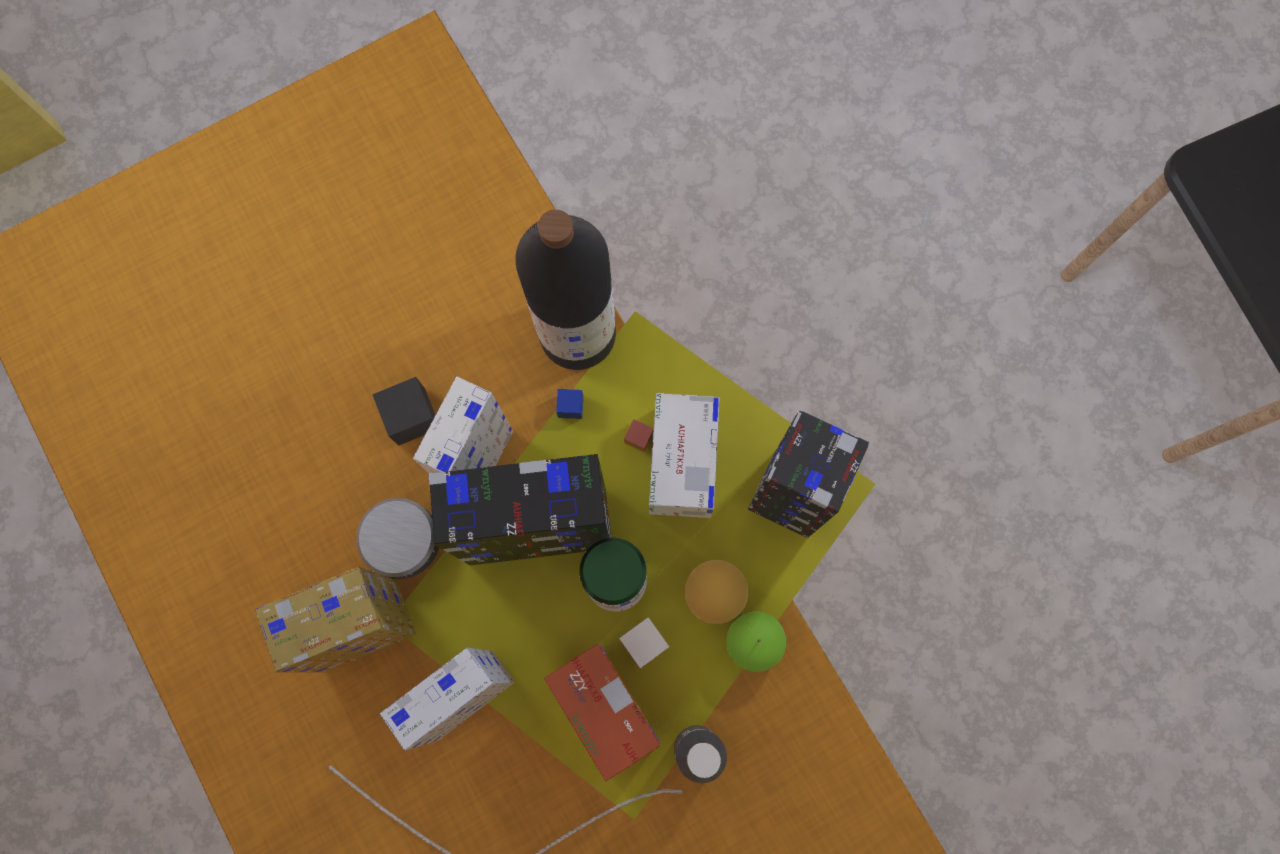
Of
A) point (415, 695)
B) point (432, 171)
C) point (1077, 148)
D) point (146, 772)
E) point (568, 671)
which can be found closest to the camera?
point (415, 695)

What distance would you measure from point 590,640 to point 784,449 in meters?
0.32

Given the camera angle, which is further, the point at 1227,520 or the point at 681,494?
the point at 1227,520

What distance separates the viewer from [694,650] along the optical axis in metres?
1.19

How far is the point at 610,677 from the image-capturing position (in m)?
1.10

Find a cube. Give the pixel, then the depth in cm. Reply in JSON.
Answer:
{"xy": [644, 642], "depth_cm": 115.4}

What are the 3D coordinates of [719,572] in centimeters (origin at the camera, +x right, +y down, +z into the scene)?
(8.2, 15.0, 114.5)

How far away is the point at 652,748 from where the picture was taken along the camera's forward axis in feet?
3.57

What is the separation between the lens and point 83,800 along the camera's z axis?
190.4cm

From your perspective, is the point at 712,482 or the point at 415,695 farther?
the point at 712,482

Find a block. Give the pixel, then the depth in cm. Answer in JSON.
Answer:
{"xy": [405, 410], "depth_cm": 119.6}

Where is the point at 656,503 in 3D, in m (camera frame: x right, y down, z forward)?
(0.017, 0.079, 1.152)

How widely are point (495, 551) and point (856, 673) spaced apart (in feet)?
3.36

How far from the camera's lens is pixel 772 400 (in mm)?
2047

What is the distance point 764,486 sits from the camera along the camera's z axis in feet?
3.49

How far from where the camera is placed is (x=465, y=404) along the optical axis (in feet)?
3.50

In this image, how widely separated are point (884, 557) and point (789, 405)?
323 mm

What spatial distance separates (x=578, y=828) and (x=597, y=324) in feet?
1.71

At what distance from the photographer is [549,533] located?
1031 mm
